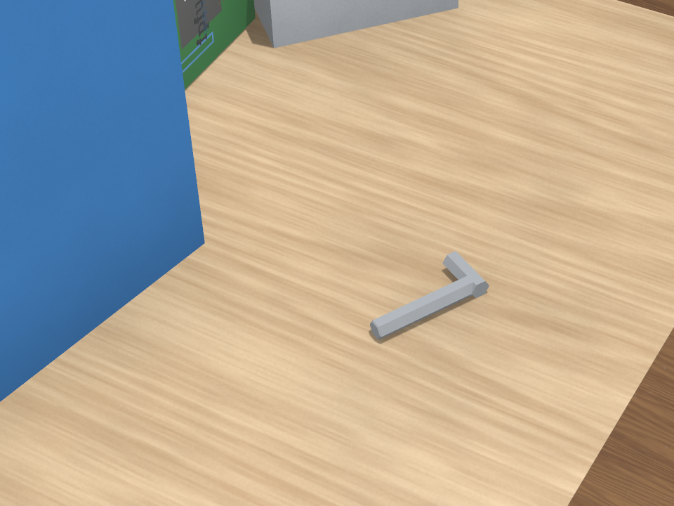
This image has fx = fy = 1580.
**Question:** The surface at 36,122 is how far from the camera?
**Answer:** Estimated at 0.394m.

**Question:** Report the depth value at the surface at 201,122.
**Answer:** Around 0.516m.

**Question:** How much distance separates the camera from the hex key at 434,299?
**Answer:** 0.447m.

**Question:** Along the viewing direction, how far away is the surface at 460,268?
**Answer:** Roughly 0.455m.

